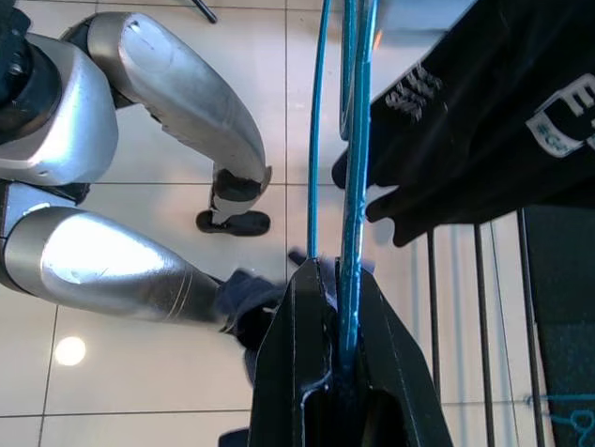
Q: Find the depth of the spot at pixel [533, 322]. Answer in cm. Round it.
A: The depth at the spot at pixel [533, 322] is 86 centimetres.
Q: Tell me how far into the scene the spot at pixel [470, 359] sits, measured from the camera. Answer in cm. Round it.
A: Seen from the camera, the spot at pixel [470, 359] lies at a depth of 82 centimetres.
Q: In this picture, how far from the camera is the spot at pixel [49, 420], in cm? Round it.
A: From the lens, the spot at pixel [49, 420] is about 75 centimetres away.
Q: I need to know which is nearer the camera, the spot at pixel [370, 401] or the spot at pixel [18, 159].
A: Comparing how far the spot at pixel [370, 401] and the spot at pixel [18, 159] are from the camera, the nearer is the spot at pixel [370, 401].
